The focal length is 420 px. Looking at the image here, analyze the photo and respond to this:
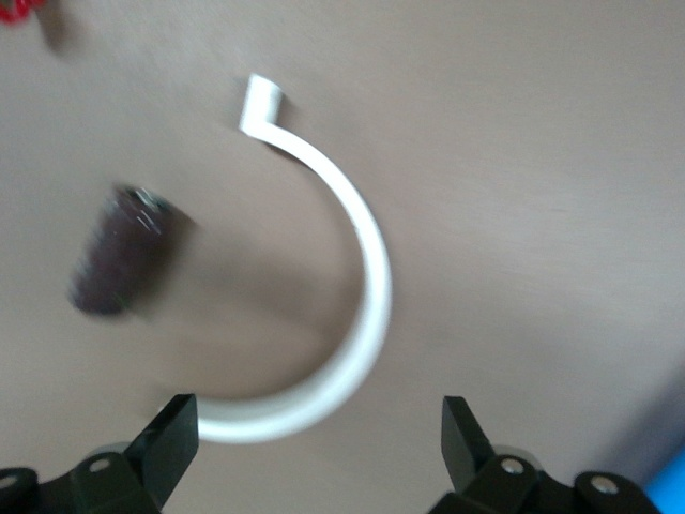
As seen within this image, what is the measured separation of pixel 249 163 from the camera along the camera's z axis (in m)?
0.209

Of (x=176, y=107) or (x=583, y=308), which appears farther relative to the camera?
(x=583, y=308)

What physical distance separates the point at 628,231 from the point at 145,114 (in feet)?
0.841

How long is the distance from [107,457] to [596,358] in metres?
0.239

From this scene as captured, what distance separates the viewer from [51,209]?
0.697ft

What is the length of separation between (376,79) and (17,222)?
198 mm

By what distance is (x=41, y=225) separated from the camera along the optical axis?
0.214 m

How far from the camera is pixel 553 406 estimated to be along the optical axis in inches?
9.37

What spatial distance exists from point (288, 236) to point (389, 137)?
0.235 ft

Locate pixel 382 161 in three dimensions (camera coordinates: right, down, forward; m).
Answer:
(0.019, -0.051, 0.210)

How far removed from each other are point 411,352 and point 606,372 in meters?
0.113

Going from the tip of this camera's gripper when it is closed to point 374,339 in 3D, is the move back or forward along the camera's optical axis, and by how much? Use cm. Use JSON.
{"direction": "forward", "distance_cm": 4.8}

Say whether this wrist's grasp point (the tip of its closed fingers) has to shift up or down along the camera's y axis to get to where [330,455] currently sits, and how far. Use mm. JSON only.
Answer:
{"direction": "down", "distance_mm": 52}

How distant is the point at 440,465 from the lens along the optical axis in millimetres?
245

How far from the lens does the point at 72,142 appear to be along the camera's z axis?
20.6 centimetres

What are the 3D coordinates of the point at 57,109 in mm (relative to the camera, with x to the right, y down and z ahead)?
(-142, -75, 203)

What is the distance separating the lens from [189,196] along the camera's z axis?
21.2 centimetres

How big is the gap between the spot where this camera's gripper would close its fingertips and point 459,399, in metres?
0.056

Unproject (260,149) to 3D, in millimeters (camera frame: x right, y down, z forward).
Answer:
(-43, -56, 208)

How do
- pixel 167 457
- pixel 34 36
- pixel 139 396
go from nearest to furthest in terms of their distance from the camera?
pixel 167 457 → pixel 34 36 → pixel 139 396

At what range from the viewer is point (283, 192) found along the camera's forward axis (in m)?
0.212

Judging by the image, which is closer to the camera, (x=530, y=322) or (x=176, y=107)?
(x=176, y=107)

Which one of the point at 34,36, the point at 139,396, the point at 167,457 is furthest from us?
the point at 139,396

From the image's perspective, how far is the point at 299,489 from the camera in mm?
247

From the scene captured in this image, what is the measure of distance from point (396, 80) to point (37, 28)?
17.2cm

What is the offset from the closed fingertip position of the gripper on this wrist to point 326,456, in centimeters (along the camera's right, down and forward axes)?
(-0.1, 5.2, 7.8)

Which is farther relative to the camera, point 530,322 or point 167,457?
point 530,322
